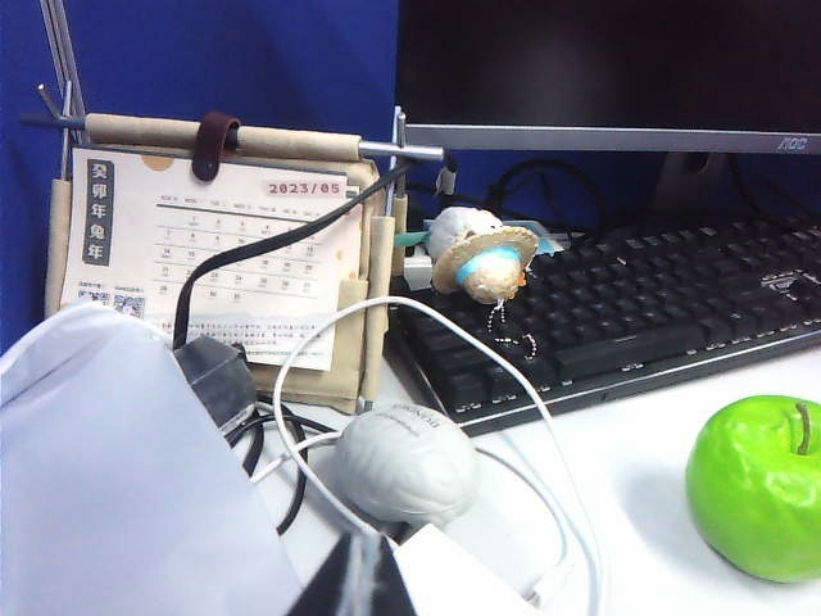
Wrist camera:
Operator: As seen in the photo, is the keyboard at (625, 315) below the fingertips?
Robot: No.
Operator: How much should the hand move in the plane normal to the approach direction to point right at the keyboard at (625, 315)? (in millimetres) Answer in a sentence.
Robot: It's 148 millimeters right and 121 millimeters down in the gripper's frame.
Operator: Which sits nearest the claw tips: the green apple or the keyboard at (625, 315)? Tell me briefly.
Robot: Nearer: the green apple
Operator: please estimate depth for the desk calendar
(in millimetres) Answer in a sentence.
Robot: That's 340 millimeters.
